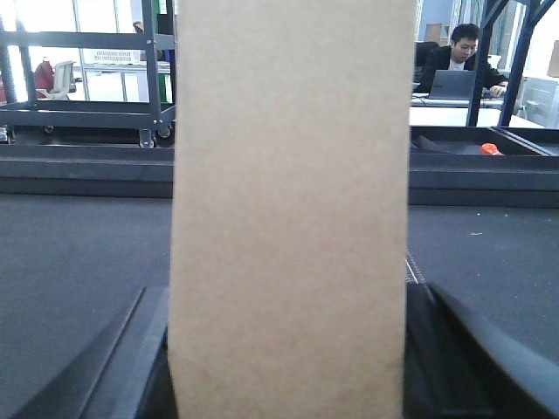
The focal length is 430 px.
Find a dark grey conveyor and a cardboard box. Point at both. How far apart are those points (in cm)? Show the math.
Dark grey conveyor: at (70, 262), depth ≈ 70.6 cm
Cardboard box: at (293, 157), depth ≈ 9.1 cm
Difference in the image plane ≈ 36.1 cm
Depth difference = 70.6 − 9.1 = 61.5 cm
Total distance = √(difference in the image plane² + depth difference²) = √(36.1² + 61.5²) = 71.3 cm
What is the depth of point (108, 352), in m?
0.084
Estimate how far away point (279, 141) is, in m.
0.091
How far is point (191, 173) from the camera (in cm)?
9.1
